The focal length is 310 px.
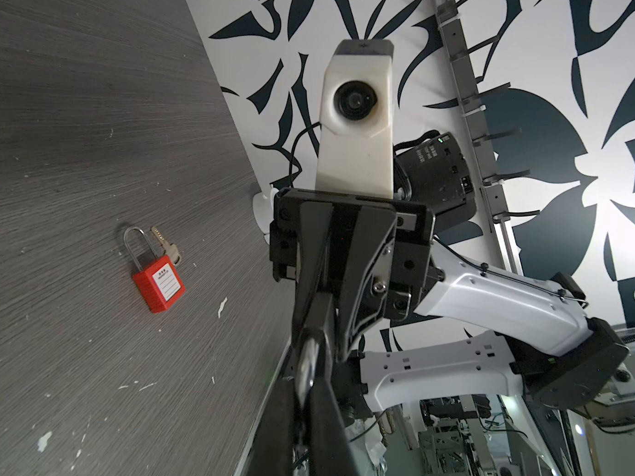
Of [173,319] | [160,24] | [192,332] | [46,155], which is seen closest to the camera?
[46,155]

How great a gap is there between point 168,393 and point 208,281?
0.141 meters

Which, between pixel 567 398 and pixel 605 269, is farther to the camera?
pixel 605 269

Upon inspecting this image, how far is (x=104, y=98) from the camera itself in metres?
0.330

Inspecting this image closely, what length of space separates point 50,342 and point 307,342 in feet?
0.788

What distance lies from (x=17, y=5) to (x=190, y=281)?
12.13 inches

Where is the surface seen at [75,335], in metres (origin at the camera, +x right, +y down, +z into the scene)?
(-0.201, 0.075, 0.245)

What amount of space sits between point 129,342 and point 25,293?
0.097 m

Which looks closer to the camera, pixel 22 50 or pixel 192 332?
pixel 22 50

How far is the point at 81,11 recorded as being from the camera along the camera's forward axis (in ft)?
1.075

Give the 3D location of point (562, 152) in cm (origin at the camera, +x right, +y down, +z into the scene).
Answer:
(46.3, -15.3, 61.0)

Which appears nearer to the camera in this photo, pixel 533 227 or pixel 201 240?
pixel 201 240

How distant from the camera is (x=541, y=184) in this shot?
2.077 feet

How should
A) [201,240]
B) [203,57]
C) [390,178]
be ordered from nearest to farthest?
[390,178] → [201,240] → [203,57]

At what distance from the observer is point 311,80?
642mm

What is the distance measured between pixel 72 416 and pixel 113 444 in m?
0.045

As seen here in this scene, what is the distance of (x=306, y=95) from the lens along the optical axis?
0.653 m

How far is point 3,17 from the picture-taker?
0.247 meters

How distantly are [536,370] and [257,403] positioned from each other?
35.6 centimetres

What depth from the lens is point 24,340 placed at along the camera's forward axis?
0.693ft

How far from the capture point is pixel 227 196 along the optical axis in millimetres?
526

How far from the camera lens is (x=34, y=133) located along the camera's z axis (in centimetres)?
25.0

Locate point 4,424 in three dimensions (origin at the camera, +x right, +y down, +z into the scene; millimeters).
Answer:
(-204, 113, 192)
